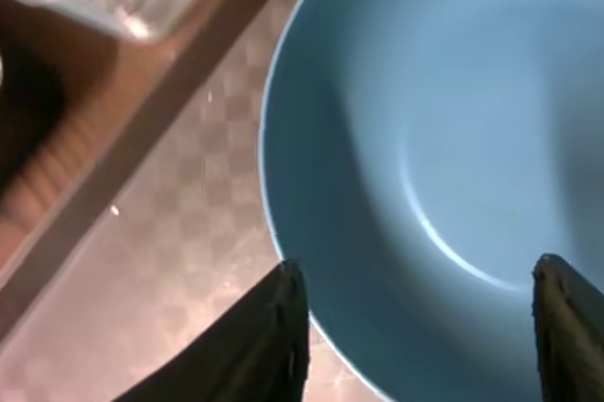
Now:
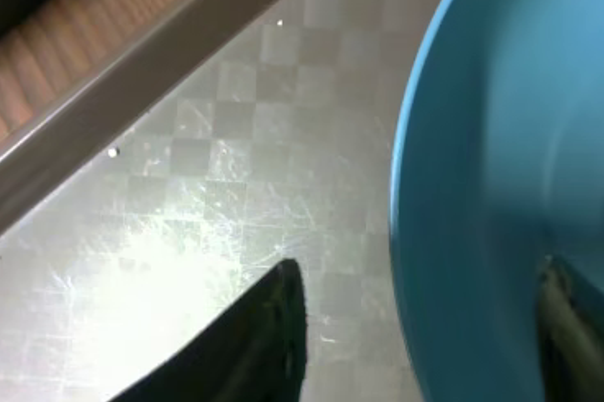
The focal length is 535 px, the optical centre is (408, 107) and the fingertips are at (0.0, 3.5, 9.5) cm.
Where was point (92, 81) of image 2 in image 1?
[91, 161]
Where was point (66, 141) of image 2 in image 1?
[82, 207]
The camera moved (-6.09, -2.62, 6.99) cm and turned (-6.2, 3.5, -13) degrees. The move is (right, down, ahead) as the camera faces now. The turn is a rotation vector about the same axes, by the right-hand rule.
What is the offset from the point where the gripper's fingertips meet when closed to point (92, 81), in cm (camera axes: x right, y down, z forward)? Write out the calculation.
Same point in image 1: (91, 161)
Lens distortion: small
Without the rotation = (91, 161) rotated by (6.2, -3.5, 13) degrees = (47, 25)
Shift in y = 25 - 81 = -56 px
Pixels from centre = 25 - 107 = -82 px
Depth = (focal length * move down - pixels from centre * move ahead) / shift = (535 * (-2.62) - (-82) * 6.99) / (-56) = (-1401.7 - (-573.18)) / (-56) = -828.52 / (-56) = 14.8 cm
Right of the camera = (x - centre x) * depth / focal length = (92 - 408) * 14.8 / 535 = -8.7 cm
Down from the camera = (y - centre y) * depth / focal length = (81 - 107) * 14.8 / 535 = -0.7 cm
From the fingertips = (right, down, depth) - fingertips = (-8.7, -0.7, 14.8) - (0.0, 3.5, 9.5) = (-8.7, -4.2, 5.3) cm
If I closed now, would that point be between the fingertips? no
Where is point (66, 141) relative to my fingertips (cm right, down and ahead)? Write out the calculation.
Same point in image 1: (82, 207)
Lens distortion: small
Without the rotation = (82, 207) rotated by (6.2, -3.5, 13) degrees = (30, 70)
Shift in y = 70 - 141 = -71 px
Pixels from centre = 70 - 107 = -37 px
Depth = (focal length * move down - pixels from centre * move ahead) / shift = (535 * (-2.62) - (-37) * 6.99) / (-71) = (-1401.7 - (-258.63)) / (-71) = -1143.07 / (-71) = 16.1 cm
Right of the camera = (x - centre x) * depth / focal length = (66 - 408) * 16.1 / 535 = -10.3 cm
Down from the camera = (y - centre y) * depth / focal length = (141 - 107) * 16.1 / 535 = 1.0 cm
From the fingertips = (right, down, depth) - fingertips = (-10.3, 1.0, 16.1) - (0.0, 3.5, 9.5) = (-10.3, -2.5, 6.6) cm
If I closed now, would that point be between the fingertips? no
